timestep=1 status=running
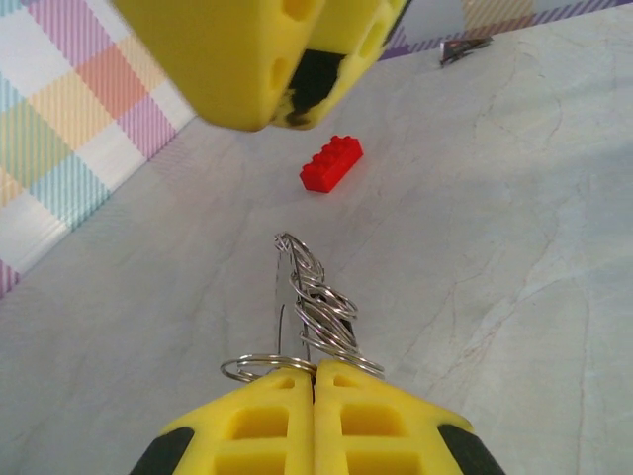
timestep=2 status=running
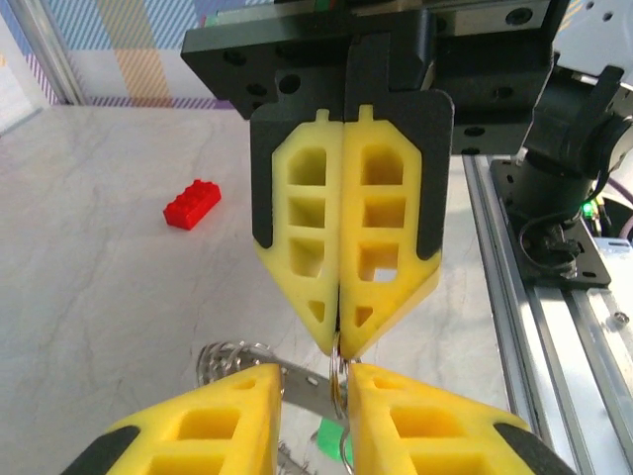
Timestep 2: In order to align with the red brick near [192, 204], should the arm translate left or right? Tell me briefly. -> Left, I think.
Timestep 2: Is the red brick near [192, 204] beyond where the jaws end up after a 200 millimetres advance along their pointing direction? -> Yep.
